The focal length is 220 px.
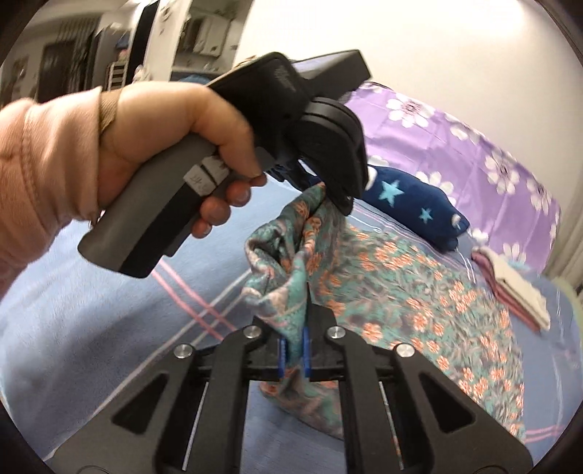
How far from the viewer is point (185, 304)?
16.3 cm

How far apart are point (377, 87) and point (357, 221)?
3.459 ft

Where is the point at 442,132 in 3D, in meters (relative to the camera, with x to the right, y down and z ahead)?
(0.740, -0.488, 0.843)

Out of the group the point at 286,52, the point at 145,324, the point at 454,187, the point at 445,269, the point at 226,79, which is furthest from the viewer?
the point at 286,52

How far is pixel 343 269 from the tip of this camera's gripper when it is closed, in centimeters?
12.6

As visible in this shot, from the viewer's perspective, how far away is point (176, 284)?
0.177 m

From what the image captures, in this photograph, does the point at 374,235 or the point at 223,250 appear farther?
the point at 374,235

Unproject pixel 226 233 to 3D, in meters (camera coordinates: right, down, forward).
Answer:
(-0.077, 0.003, 0.252)

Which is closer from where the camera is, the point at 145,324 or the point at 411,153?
the point at 145,324

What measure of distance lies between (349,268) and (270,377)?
0.639ft

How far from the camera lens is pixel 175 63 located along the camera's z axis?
7.705 ft

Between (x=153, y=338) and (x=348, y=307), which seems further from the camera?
(x=348, y=307)

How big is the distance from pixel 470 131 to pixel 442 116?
16.9 centimetres

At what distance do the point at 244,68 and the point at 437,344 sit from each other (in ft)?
0.928

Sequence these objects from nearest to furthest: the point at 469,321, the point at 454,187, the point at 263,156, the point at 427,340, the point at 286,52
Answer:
the point at 263,156
the point at 427,340
the point at 469,321
the point at 454,187
the point at 286,52

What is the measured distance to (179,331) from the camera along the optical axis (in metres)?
0.141

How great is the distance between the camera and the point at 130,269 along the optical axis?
81mm

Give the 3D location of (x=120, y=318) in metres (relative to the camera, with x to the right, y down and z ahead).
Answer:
(-0.138, 0.070, 0.130)

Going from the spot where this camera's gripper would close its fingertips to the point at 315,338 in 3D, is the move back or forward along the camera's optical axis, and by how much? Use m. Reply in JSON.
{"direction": "back", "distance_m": 0.046}

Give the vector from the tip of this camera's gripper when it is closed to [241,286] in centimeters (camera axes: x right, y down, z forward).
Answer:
(-4.7, 1.4, 6.5)

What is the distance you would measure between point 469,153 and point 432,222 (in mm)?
837

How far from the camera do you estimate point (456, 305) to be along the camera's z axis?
0.249 metres

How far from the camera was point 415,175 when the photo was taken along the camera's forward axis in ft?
2.943

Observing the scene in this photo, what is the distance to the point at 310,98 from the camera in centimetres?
9.7

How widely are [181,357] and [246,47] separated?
1.981 m

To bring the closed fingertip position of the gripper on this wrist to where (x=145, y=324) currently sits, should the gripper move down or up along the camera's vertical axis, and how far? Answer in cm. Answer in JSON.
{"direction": "down", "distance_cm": 3.6}

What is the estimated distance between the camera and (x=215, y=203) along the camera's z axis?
0.107m
